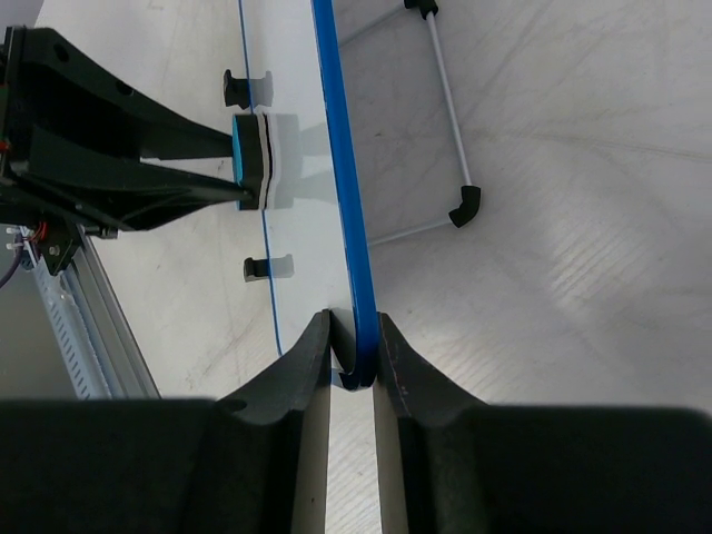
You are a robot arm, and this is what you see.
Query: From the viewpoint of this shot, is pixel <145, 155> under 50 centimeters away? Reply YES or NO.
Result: YES
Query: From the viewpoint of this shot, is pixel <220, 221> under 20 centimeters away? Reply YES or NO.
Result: NO
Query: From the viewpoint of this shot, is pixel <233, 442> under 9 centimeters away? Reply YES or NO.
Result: YES
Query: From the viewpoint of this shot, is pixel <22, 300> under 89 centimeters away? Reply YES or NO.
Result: YES
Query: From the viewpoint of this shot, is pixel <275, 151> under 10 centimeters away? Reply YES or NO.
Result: NO
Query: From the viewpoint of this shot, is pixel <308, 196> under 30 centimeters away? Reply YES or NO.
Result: YES
